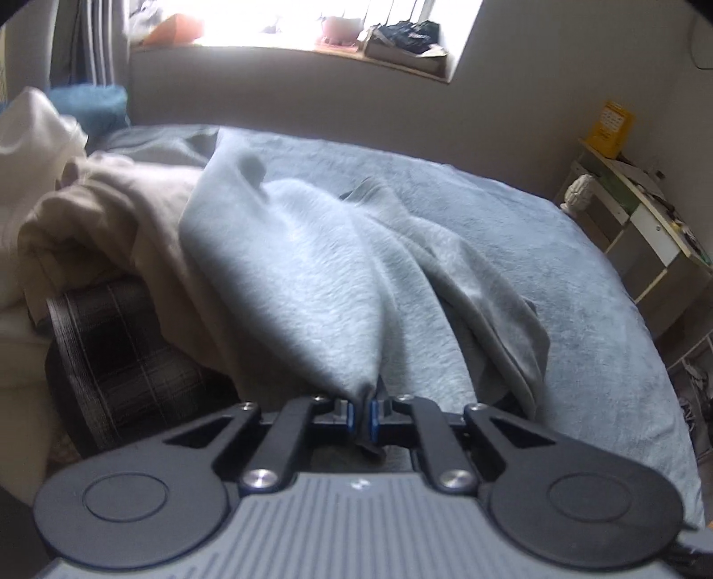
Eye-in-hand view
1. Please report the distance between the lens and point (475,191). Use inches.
I'd say 28.4 in.
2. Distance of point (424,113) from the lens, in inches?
Roughly 50.4 in.
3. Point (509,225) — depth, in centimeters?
Point (509,225) sits about 65.5 cm away.
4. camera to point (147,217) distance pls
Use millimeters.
158 mm from the camera.
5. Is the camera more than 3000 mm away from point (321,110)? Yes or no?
no
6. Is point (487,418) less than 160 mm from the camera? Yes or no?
yes
